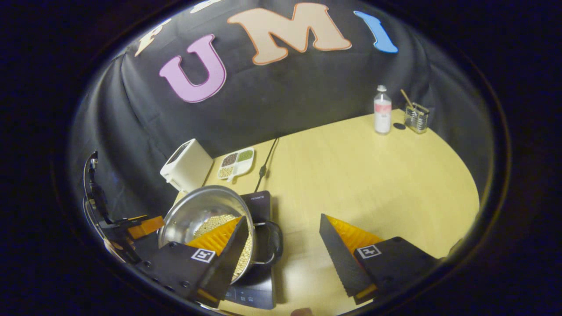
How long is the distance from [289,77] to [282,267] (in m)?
0.605

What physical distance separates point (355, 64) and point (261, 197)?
0.601 m

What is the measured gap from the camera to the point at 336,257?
8.3cm

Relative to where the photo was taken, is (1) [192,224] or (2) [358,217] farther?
(1) [192,224]

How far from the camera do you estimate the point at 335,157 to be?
0.406m

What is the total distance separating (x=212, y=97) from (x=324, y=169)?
1.590 feet

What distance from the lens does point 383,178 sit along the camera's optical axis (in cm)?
28.8

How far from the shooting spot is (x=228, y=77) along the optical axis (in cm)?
38.5

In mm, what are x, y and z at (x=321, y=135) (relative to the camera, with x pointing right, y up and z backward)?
(153, 112, -513)

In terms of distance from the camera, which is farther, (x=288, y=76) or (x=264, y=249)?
(x=288, y=76)

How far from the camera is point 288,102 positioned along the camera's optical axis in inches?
18.74

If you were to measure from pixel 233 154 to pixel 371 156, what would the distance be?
0.521 m

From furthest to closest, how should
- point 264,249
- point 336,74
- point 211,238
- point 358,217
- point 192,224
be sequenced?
point 336,74 > point 192,224 > point 358,217 > point 264,249 > point 211,238

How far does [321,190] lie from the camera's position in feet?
1.107

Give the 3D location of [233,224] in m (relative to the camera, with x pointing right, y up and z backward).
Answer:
(-0.048, -0.072, -0.123)

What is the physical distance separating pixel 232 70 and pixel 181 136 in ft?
1.295

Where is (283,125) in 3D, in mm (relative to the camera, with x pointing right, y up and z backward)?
(10, 164, -554)

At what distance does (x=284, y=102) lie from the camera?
1.567 feet

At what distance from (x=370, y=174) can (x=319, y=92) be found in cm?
36.5

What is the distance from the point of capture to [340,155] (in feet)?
1.325

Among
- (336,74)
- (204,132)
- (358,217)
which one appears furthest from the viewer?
(204,132)

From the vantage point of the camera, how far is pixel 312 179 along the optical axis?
14.69 inches

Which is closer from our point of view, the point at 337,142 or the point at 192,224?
the point at 192,224
